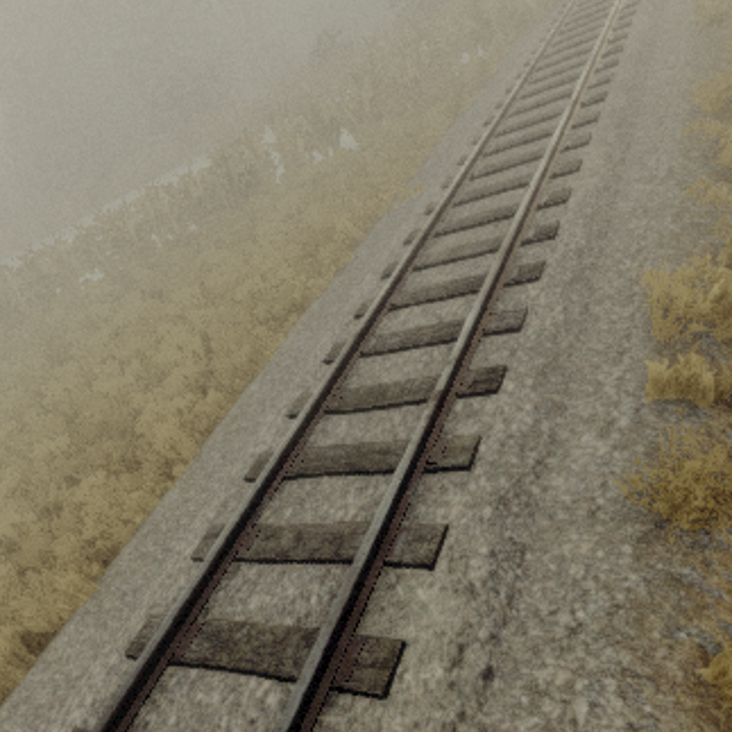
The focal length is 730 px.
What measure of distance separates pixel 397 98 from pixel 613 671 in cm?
1995

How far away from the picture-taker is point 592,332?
24.4 ft

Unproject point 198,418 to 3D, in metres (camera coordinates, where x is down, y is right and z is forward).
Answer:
(0.74, -2.45, 10.32)

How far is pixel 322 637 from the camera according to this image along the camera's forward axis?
16.4 feet

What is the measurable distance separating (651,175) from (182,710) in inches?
335

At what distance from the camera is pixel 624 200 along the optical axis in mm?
9621

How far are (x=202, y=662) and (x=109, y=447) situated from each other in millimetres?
5193

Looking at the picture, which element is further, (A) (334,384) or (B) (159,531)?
(A) (334,384)

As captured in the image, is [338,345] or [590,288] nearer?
[590,288]

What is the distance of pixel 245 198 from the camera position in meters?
21.5

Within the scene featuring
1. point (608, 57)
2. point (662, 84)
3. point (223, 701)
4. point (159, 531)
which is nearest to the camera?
point (223, 701)

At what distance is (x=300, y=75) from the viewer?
34924 mm

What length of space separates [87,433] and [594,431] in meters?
7.78

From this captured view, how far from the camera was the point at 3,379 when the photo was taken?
1599 centimetres

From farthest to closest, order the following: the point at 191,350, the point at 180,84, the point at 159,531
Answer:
1. the point at 180,84
2. the point at 191,350
3. the point at 159,531

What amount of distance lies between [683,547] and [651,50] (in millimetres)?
12725

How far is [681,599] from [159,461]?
6.57 m

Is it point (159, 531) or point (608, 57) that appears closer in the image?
point (159, 531)

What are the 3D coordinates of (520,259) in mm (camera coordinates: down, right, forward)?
(-1332, 1851, 9106)

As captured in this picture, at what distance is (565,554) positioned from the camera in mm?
5280

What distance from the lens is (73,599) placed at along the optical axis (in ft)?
23.9
